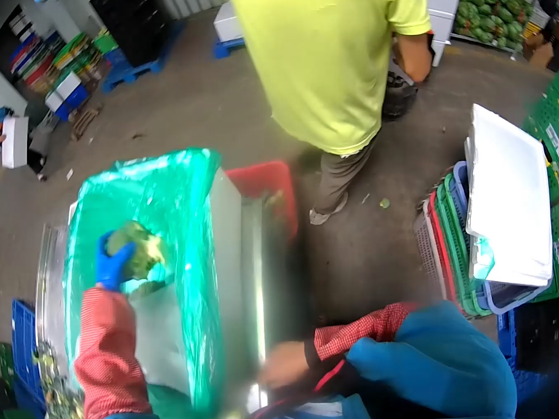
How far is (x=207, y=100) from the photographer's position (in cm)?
195.1

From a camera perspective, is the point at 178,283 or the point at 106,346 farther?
the point at 178,283

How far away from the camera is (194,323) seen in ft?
1.161

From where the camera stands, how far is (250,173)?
1.203m

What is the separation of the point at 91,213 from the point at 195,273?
0.375 m

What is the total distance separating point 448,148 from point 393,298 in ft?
3.270

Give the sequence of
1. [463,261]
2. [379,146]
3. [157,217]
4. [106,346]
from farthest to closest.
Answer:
[379,146]
[463,261]
[157,217]
[106,346]

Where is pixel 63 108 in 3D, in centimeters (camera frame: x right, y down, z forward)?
(-251.1, -116.7, 194.8)

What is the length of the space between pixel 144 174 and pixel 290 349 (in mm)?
474

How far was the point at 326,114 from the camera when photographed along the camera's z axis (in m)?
0.578

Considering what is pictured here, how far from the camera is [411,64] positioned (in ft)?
1.314

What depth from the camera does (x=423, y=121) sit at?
137.4 cm

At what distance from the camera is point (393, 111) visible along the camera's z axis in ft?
4.802

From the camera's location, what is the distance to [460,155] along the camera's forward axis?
4.366ft

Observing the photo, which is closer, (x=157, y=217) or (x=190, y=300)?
(x=190, y=300)

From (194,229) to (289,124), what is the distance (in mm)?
426

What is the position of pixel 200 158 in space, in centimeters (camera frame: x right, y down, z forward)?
(-16.0, -10.3, 48.9)

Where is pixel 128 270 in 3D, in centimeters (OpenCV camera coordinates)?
(-26.9, 10.8, 38.4)

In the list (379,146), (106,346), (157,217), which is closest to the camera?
(106,346)

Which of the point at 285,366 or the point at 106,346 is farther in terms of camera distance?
the point at 285,366

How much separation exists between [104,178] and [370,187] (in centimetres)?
135.5

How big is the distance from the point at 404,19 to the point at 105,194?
2.458 feet

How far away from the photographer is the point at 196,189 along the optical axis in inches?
17.97
